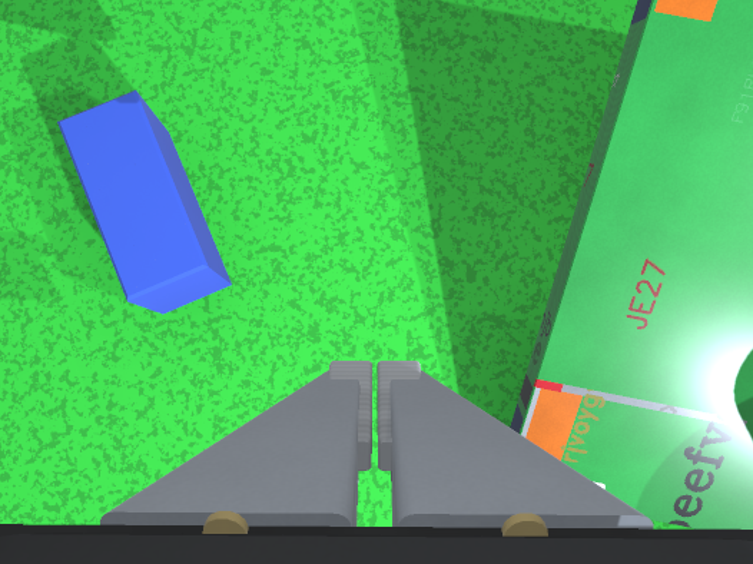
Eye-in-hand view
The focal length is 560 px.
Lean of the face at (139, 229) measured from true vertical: 90 deg
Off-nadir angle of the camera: 11 deg
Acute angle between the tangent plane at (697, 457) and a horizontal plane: 26 deg
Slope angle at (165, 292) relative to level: 89 deg
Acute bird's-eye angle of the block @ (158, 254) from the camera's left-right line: 66 deg
